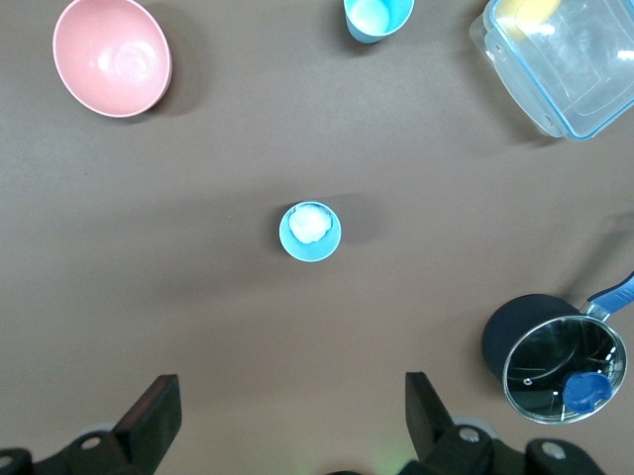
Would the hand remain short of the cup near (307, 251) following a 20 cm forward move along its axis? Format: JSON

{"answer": true}

